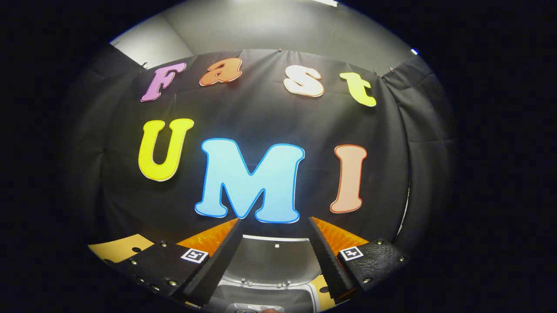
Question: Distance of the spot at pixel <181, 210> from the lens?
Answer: 40.2 centimetres

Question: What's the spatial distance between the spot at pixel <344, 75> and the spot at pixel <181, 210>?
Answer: 104.5 centimetres

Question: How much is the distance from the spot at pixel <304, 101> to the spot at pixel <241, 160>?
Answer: 35.7 centimetres

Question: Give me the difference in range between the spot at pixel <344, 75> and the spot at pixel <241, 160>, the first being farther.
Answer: 11.5 centimetres

